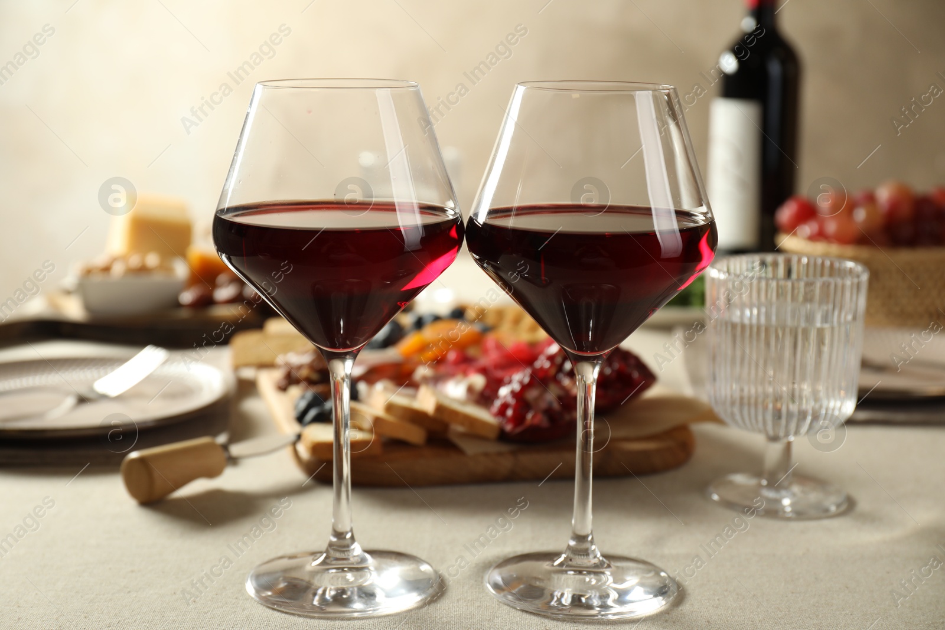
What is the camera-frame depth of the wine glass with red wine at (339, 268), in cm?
85.5
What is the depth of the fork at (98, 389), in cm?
113.1
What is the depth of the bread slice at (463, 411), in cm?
101.6
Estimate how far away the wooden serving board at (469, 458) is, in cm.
101.2
